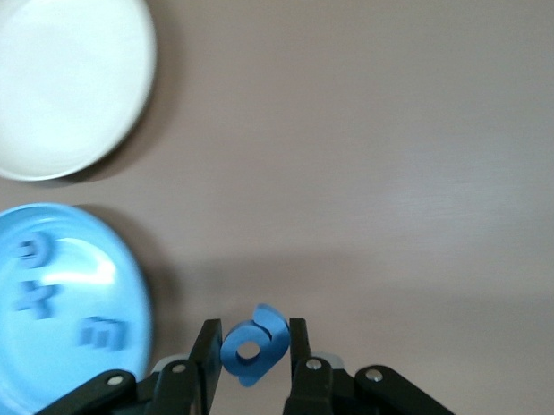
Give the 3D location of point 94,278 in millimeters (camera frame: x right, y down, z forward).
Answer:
(-152, 59, 286)

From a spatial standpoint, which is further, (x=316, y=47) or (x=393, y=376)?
(x=316, y=47)

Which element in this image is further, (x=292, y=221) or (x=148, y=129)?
(x=148, y=129)

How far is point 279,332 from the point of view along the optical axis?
148mm

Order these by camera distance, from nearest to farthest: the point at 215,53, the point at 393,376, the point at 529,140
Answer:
the point at 393,376 < the point at 529,140 < the point at 215,53

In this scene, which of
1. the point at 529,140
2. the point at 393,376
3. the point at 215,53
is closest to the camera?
the point at 393,376

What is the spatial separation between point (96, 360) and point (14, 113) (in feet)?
0.76

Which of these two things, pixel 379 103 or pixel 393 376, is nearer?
pixel 393 376

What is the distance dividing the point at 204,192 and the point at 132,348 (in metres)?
0.14

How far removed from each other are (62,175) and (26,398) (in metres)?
0.19

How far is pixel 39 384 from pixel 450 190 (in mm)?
364

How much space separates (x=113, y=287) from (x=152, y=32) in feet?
0.72

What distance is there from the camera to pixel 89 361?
273 millimetres

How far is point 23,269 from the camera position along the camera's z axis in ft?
0.97

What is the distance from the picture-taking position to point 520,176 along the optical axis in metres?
0.24

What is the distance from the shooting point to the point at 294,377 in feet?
0.37

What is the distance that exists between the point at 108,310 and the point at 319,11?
295mm

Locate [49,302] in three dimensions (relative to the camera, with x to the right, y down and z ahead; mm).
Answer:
(-194, 81, 292)

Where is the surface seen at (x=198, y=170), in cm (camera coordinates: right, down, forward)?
(-6.4, -3.0, 28.1)

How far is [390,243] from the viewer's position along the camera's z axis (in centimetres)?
25.1

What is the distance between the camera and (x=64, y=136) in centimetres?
30.1

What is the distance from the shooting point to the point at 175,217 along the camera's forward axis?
28.1 cm

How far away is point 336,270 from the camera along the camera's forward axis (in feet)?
0.84
